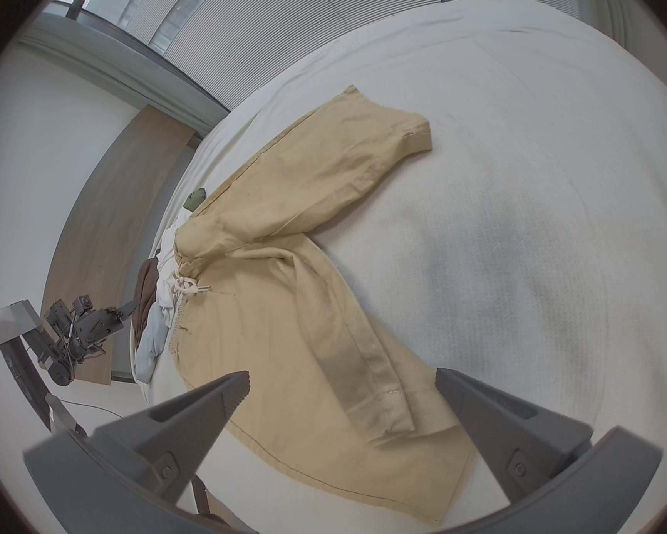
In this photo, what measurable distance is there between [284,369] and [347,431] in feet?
0.25

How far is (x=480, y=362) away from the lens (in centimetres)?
8.5

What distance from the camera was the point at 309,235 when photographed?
187 millimetres

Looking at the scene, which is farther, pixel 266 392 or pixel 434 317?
pixel 266 392

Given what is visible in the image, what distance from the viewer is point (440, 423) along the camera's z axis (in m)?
0.08

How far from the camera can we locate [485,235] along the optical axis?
10.4 centimetres

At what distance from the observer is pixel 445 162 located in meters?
0.14

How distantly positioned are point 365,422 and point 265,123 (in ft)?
1.89

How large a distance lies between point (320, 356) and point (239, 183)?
0.36 metres

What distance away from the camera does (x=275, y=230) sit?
0.18 m

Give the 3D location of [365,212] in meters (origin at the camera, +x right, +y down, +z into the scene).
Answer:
(0.026, -0.046, 0.163)

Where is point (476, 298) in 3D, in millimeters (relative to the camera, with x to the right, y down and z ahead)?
(82, 17, 97)

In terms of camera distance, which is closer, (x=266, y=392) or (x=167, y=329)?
(x=266, y=392)

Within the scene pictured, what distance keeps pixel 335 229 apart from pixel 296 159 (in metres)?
0.14

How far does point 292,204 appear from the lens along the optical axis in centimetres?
18.2

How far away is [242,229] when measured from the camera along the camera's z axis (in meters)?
0.20

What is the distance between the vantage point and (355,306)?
4.70 inches

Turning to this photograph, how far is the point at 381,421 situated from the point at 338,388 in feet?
0.11

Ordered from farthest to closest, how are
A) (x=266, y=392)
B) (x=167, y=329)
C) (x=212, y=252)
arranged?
(x=167, y=329) > (x=212, y=252) > (x=266, y=392)

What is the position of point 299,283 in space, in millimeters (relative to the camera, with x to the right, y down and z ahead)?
(-25, 12, 148)

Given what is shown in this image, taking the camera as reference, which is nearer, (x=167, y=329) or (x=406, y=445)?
(x=406, y=445)

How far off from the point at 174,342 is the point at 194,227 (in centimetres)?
22.4

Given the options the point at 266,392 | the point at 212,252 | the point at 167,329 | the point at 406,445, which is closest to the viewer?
the point at 406,445
